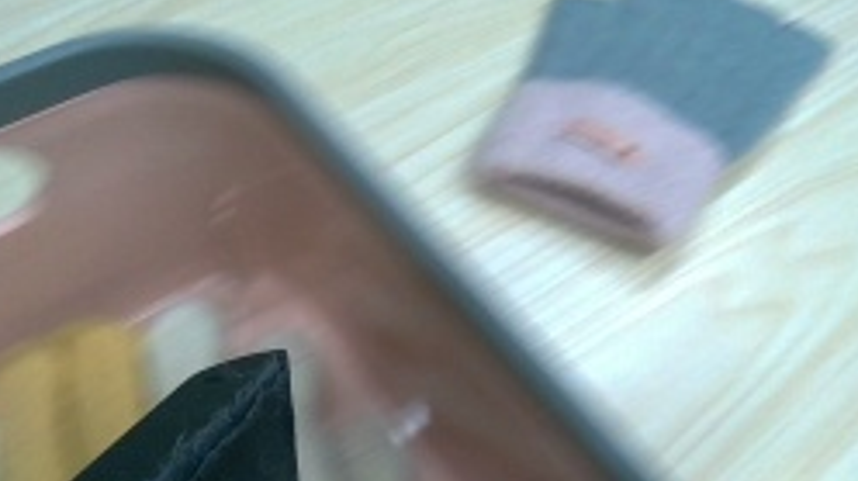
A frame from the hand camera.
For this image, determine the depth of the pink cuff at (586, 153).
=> Approximately 25.9 cm.
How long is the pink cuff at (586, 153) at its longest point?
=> Approximately 8.0 cm.
